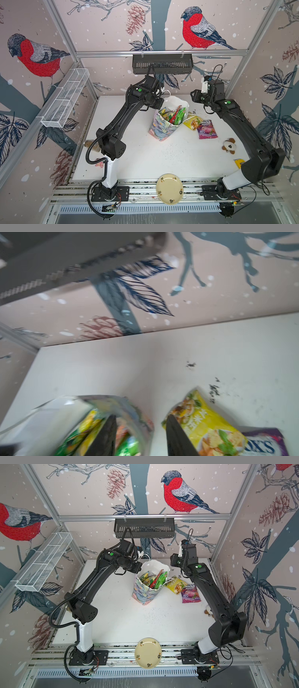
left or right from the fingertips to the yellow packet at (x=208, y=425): right
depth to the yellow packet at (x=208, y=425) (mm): 294
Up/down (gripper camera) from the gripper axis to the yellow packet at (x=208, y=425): down
